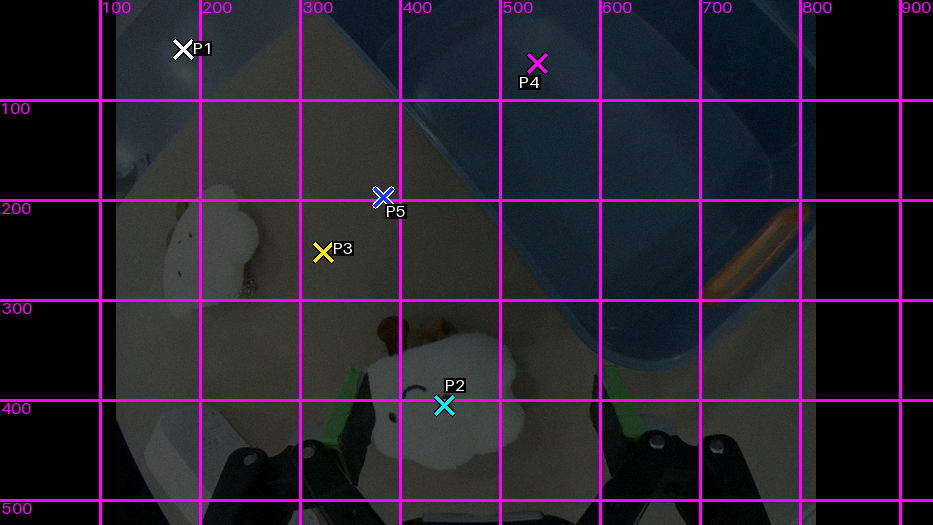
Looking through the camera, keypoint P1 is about 1020 mm away.
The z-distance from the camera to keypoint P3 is 267 mm.
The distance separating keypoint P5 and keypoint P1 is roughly 1542 mm.
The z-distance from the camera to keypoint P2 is 203 mm.
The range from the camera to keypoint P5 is 265 mm.
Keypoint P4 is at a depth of 253 mm.
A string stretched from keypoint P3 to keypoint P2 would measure 142 mm.
